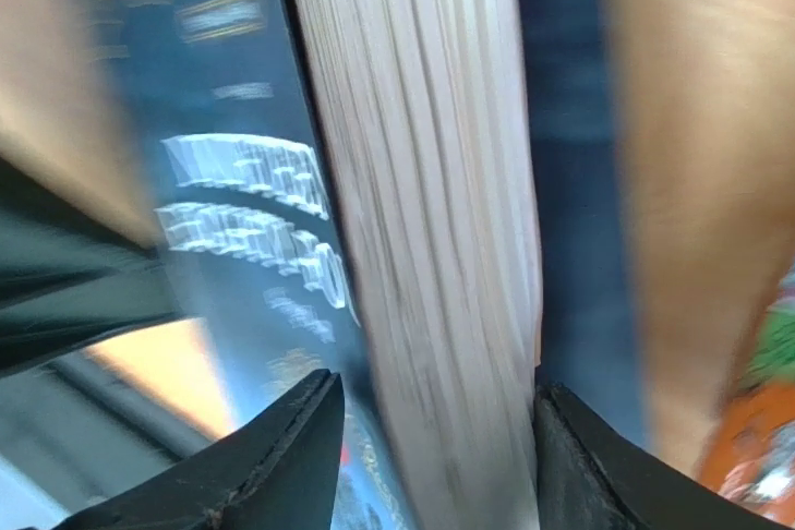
What forward distance along the approach axis separates the fingertips from the dark book @ (x=432, y=166)? 0.025 metres
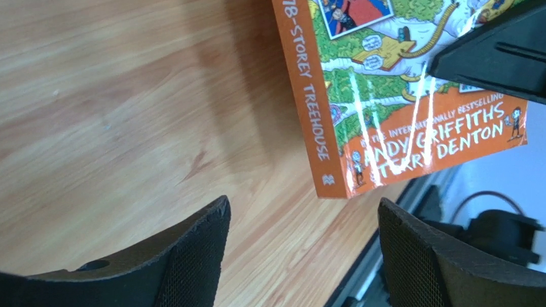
What forward distance along the approach axis separates the fingertips from the orange book @ (x=402, y=92)? 0.077 metres
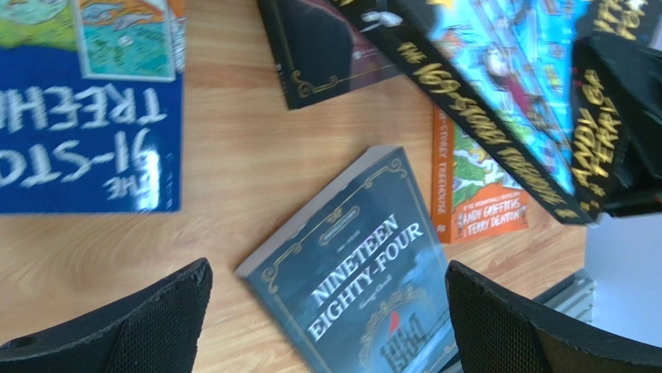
What forward distance along the approach axis separates the fingertips from the orange book @ (x=476, y=188)? 0.183 metres
